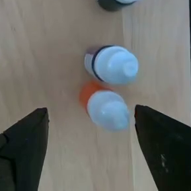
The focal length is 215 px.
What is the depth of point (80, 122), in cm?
13.3
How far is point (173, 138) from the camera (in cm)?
7.2
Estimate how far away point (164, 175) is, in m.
0.079
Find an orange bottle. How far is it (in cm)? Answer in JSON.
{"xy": [106, 108], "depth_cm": 9.2}
